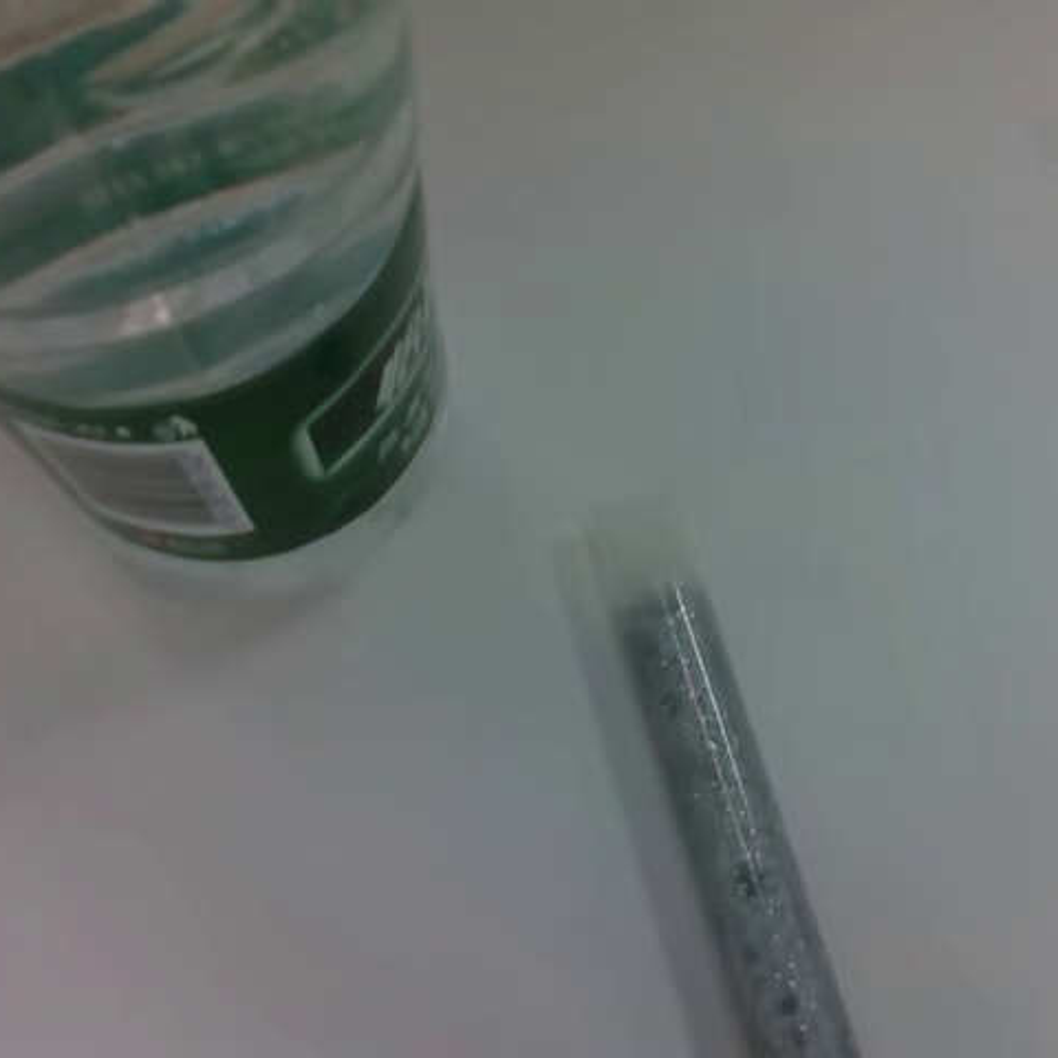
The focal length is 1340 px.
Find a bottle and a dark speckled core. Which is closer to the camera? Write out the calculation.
Bottle: pixel (146, 214), depth ~ 11.6 cm
Dark speckled core: pixel (787, 1003), depth ~ 19.0 cm
Comparison: 11.6 < 19.0
Answer: bottle
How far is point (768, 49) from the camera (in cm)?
24.6
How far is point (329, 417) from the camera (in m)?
0.16
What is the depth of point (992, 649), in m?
0.21
